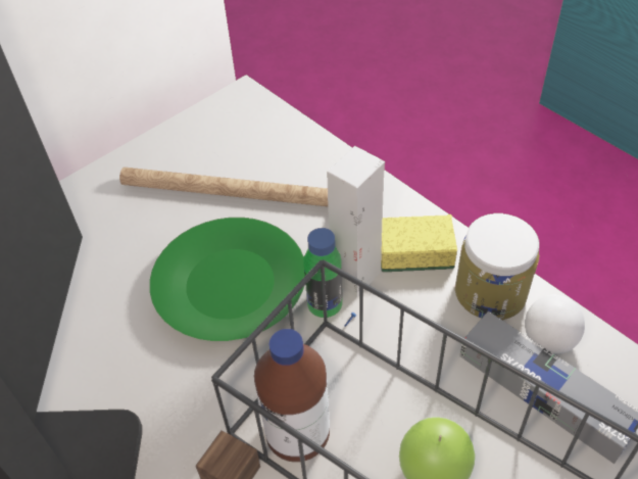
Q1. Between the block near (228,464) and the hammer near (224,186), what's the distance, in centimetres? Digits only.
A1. 39.8

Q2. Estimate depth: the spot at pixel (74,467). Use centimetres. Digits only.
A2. 78.4

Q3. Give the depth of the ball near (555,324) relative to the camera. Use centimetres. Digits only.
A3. 80.8

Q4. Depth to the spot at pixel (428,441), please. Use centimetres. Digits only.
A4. 72.0

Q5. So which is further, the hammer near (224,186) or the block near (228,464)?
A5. hammer

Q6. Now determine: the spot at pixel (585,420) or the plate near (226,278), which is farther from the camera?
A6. plate near (226,278)

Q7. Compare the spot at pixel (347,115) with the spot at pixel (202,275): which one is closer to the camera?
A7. spot at pixel (202,275)

